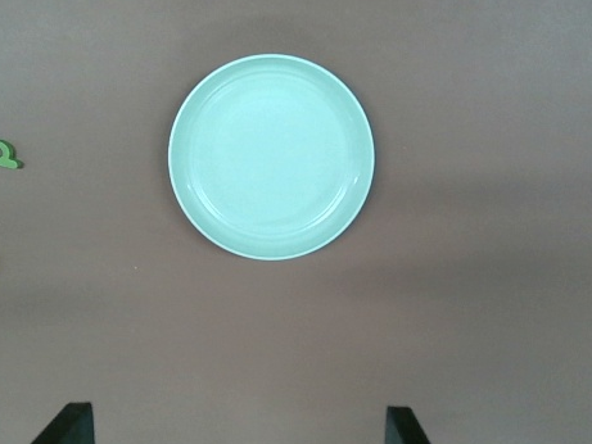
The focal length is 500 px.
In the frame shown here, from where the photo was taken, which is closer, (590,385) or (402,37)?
(402,37)

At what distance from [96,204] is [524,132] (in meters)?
0.442

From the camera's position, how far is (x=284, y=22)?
1.548 ft

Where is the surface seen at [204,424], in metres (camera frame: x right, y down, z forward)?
(-0.108, 0.240, 0.578)

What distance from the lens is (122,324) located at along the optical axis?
540 millimetres

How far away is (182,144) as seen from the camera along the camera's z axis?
0.479m

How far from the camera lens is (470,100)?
50.0cm

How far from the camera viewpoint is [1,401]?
0.556 m

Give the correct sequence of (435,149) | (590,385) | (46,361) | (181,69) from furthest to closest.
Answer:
(590,385) → (46,361) → (435,149) → (181,69)

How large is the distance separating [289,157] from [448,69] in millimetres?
176

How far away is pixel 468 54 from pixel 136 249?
1.268 feet

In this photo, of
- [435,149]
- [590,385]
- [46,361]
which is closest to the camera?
[435,149]

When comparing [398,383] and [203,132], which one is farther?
[398,383]

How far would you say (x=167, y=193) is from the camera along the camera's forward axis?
0.506m

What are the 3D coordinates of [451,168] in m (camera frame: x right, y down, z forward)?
(0.159, -0.054, 0.517)

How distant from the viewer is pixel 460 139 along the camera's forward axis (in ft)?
1.672

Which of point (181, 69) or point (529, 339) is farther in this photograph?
point (529, 339)

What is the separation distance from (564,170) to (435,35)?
0.195 metres

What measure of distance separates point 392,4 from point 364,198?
0.602ft

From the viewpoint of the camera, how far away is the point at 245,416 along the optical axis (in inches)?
22.73

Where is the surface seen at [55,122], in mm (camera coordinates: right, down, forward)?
(-237, -98, 481)

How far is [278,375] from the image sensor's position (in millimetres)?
566

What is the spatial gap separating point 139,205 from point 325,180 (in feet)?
0.634
